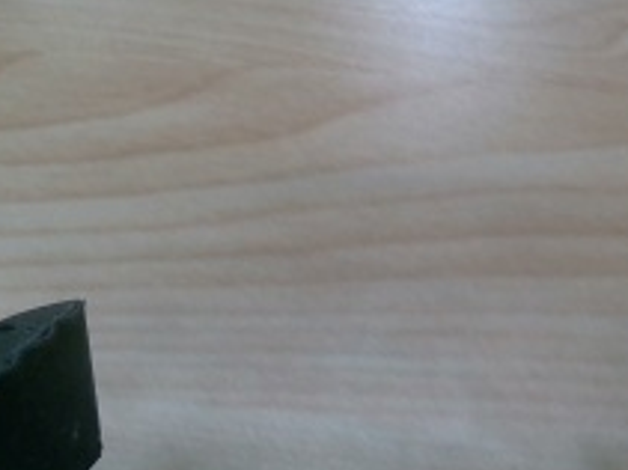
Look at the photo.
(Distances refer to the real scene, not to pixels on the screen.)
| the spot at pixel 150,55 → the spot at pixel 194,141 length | 3 cm |
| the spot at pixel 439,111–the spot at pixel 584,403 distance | 7 cm |
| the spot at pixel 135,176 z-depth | 14 cm |
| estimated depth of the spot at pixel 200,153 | 15 cm |
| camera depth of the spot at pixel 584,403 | 11 cm |
